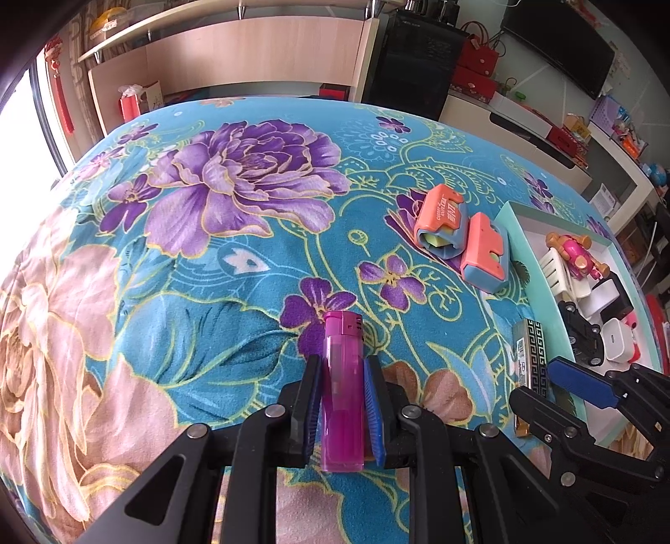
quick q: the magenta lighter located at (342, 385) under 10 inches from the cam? Yes.
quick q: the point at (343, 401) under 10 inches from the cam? Yes.
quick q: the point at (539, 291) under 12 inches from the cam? Yes.
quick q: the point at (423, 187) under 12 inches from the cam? Yes.
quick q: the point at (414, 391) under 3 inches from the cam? No.
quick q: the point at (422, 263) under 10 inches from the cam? Yes.
